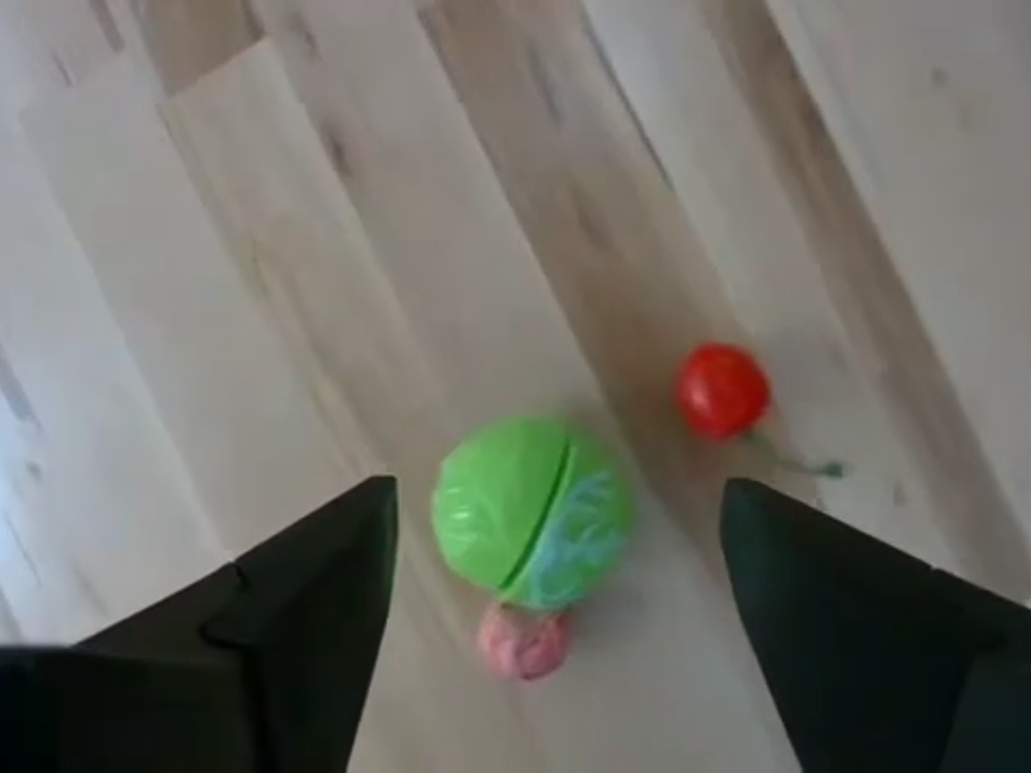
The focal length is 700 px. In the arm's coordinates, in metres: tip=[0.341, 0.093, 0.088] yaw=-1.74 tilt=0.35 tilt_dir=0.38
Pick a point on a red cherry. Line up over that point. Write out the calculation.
Red cherry: at (724, 385)
Where the gripper would land: (604, 454)
Gap right in the picture ≈ 0.031 m
Gap up in the picture ≈ 0.017 m
Picture right, in the arm's axes = (cos(yaw), sin(yaw)) = (cos(-1.74), sin(-1.74)) = (-0.168, -0.986)
Picture up, in the arm's axes = (-sin(yaw), cos(yaw)) = (0.986, -0.168)
Move = gap right · picture right + gap up · picture up = 0.031 · (-0.168, -0.986) + 0.017 · (0.986, -0.168) = (0.012, -0.033) m
Target = tip + move = (0.341, 0.093) + (0.012, -0.033) = (0.353, 0.060) m
Length of the move = √(0.012² + (-0.033)²) = 0.035 m
Lined up before the move (within 0.02 m)? 0.035 ≥ 0.02, so no
